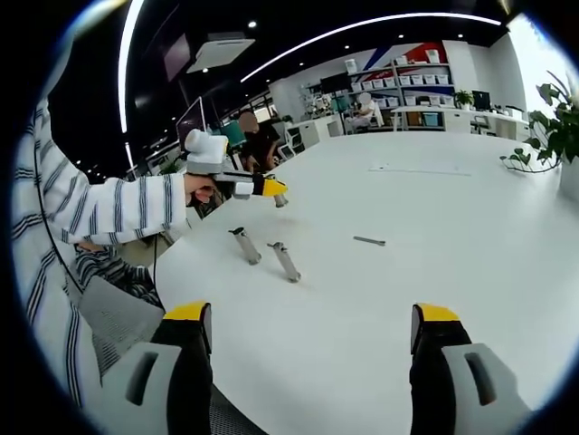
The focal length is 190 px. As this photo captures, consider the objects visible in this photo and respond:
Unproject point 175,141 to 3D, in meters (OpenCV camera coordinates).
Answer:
(-3.603, -2.284, 4.258)

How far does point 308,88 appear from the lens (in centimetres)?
479.9

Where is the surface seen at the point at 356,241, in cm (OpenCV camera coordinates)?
(8.4, 3.0, 28.6)

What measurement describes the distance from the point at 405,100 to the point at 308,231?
16.645 feet

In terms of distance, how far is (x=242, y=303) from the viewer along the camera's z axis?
246 millimetres

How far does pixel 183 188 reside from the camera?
0.266 m

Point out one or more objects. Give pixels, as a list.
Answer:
- striped sleeve [100,217]

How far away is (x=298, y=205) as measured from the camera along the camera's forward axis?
44.8 centimetres

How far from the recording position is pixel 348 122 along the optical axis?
3764 mm

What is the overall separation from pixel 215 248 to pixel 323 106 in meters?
4.581

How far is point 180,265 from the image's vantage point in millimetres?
382

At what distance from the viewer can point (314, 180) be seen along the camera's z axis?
55.5 cm

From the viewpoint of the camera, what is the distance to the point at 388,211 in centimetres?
32.3

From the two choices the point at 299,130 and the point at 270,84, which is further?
the point at 270,84

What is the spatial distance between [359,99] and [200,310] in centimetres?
532.7

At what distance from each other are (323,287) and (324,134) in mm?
3583

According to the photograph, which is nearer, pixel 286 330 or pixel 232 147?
pixel 286 330

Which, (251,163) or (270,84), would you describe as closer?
(251,163)
